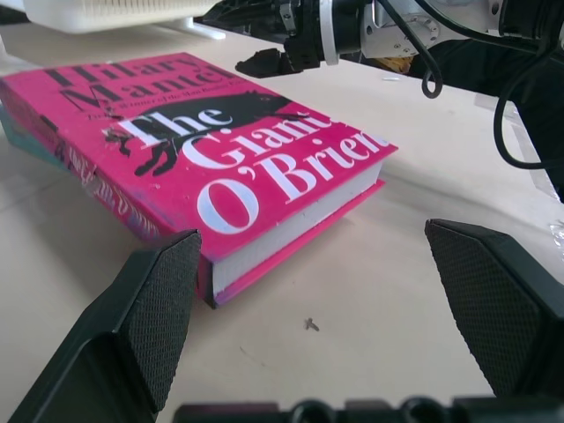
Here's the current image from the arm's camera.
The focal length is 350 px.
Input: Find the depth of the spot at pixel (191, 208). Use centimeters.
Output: It's about 16.7 centimeters away.
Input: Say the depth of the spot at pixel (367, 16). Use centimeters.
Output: Maybe 28.5 centimeters.
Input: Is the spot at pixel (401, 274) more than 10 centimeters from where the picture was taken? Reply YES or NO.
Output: YES
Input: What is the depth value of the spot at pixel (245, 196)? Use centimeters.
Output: That's 18.0 centimeters.
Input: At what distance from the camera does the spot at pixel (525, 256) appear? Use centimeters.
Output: The depth is 7.0 centimeters.
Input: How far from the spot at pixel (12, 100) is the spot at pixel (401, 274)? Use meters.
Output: It's about 0.292 meters.
